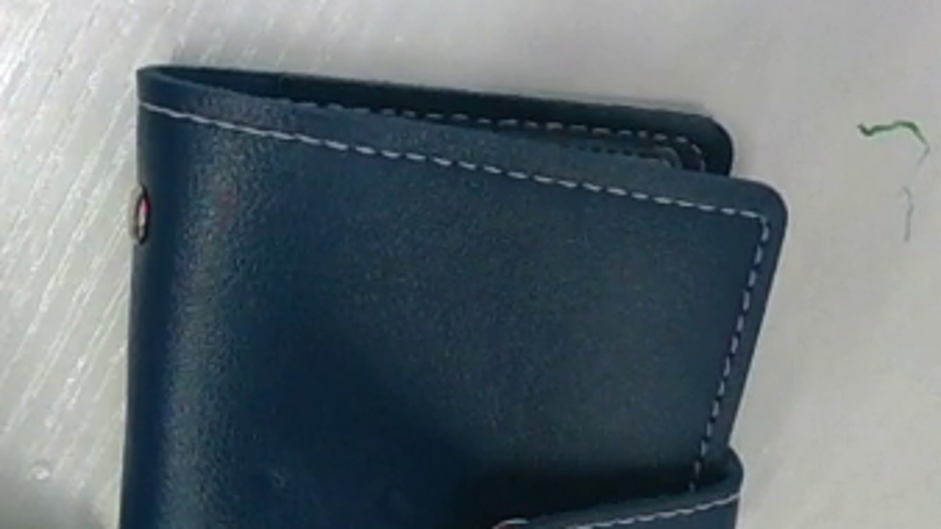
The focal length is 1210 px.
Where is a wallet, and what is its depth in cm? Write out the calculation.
Position in the image: (452, 274)
Opposite edges: (129, 423), (729, 449)
Span in the image = sqrt((729 - 129)^2 + (449 - 423)^2) = 601 px
Physical span ≈ 7.8 cm
Depth = focal length * physical span / span in the image = 1210 * 7.8 / 601 = 15.7 cm
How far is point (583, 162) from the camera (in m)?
0.143
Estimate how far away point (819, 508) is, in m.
0.182
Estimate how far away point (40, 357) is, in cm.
15.1
